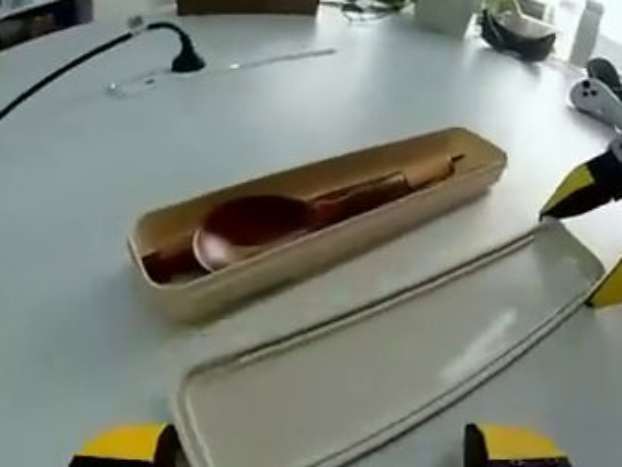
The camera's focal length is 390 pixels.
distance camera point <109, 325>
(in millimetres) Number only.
149
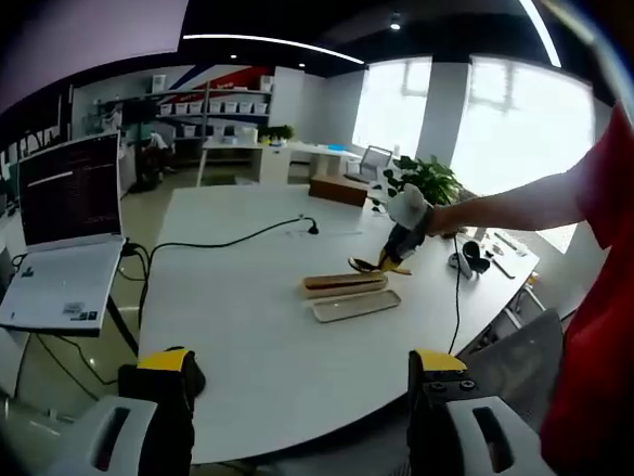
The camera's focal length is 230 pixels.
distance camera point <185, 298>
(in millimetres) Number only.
439
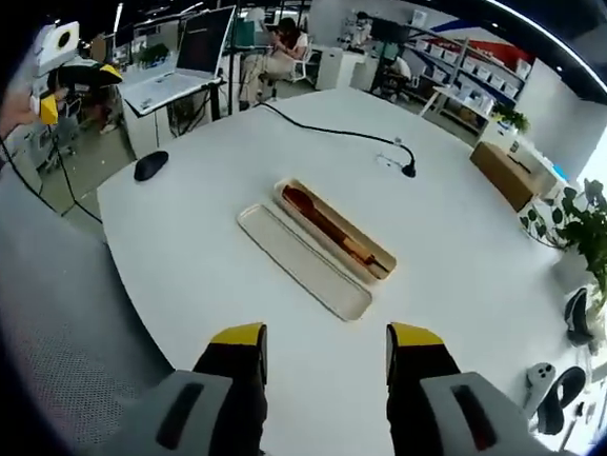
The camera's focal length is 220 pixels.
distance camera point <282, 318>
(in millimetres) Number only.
261
